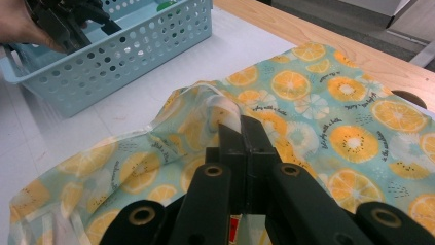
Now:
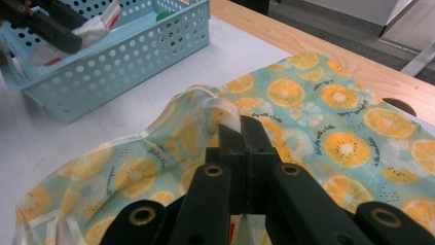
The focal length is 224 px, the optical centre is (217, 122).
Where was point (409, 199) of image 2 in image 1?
[419, 194]
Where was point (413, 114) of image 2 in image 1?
[424, 107]
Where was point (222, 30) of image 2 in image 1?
[225, 21]
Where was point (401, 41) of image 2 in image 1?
[409, 32]
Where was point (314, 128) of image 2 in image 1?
[319, 121]
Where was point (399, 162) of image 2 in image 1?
[409, 156]
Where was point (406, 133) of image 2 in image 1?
[417, 126]
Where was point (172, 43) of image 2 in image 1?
[173, 35]
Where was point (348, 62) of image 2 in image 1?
[355, 53]
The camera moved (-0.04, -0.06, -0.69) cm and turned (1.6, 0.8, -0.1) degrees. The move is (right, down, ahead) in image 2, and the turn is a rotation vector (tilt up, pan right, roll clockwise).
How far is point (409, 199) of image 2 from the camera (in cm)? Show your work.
Match in image 1: (419, 194)
Lens distortion: small
Without the rotation = (419, 194) rotated by (-1.6, -0.8, 0.1) degrees = (415, 200)
Disparity in x = 415 - 409 = 6 px, too small to triangulate
Depth by eye: about 21.1 cm
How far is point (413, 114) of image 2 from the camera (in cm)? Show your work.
Match in image 1: (424, 107)
Lens distortion: small
Without the rotation = (424, 107) rotated by (-1.6, -0.8, 0.1) degrees = (418, 114)
Disparity in x = 418 - 413 = 5 px, too small to triangulate
Depth by eye: about 29.8 cm
